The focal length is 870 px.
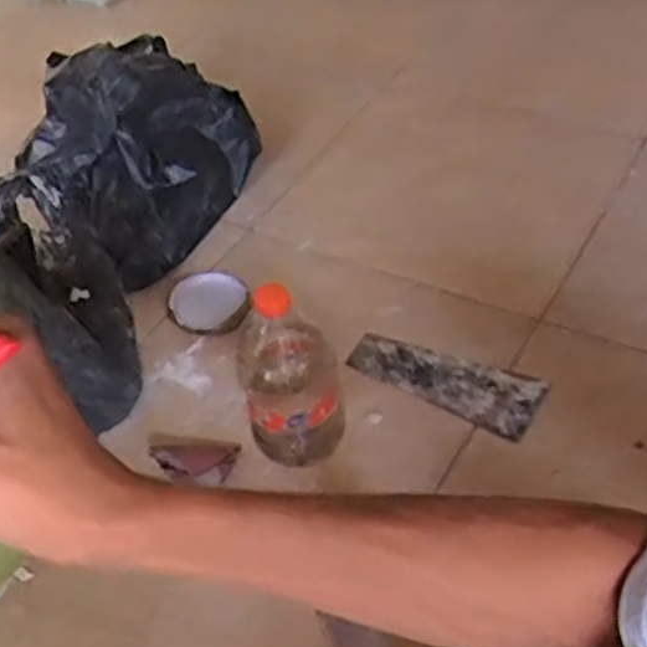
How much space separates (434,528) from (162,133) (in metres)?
0.935

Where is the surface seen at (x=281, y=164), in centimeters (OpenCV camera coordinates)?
(-5.7, -21.4, 119.0)

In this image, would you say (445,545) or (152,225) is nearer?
(445,545)

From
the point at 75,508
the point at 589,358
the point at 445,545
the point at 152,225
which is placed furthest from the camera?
the point at 152,225

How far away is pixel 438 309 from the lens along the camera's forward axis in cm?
102.6

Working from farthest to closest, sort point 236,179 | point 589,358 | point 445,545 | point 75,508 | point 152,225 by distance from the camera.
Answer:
point 236,179 > point 152,225 > point 589,358 > point 445,545 > point 75,508

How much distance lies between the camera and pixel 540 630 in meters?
0.367

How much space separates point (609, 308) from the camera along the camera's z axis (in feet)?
3.254

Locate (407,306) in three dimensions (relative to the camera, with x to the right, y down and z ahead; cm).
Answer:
(10.1, -2.1, 103.8)

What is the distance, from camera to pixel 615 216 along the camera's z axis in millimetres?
1101

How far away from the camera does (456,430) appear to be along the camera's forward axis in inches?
34.60

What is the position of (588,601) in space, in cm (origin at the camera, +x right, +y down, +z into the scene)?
(11.2, 11.8, 36.1)

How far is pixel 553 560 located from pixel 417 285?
2.251ft

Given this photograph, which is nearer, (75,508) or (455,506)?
(75,508)

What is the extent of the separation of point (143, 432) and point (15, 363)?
2.001 ft

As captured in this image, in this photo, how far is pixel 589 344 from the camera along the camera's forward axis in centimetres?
93.5

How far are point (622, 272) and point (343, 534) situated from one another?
33.34 inches

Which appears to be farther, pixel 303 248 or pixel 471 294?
pixel 303 248

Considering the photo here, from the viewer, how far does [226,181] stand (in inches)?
47.50

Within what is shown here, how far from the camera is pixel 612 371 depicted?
910 mm

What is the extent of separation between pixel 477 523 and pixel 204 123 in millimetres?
934

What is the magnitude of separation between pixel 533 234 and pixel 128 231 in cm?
53.7

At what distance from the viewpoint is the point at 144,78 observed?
1.143 metres
